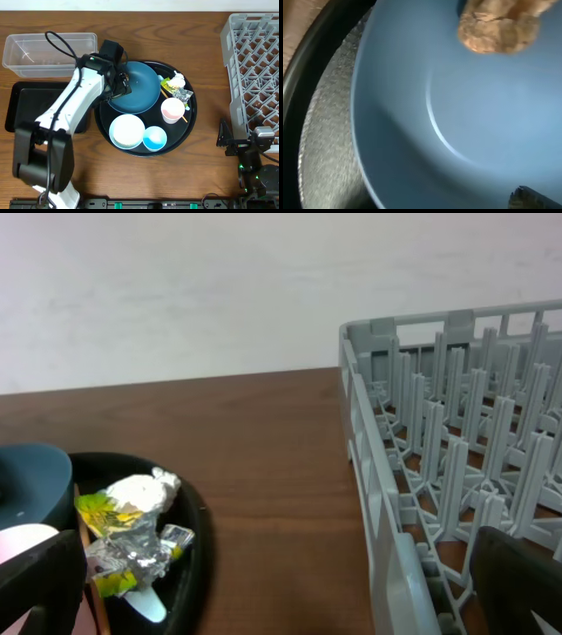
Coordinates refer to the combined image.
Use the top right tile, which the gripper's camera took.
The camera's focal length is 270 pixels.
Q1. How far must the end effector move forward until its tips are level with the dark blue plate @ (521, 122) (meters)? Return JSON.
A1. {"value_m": 0.081}

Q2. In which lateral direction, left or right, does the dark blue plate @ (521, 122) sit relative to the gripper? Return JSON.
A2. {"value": "right"}

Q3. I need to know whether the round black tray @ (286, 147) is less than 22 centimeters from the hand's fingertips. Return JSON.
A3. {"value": true}

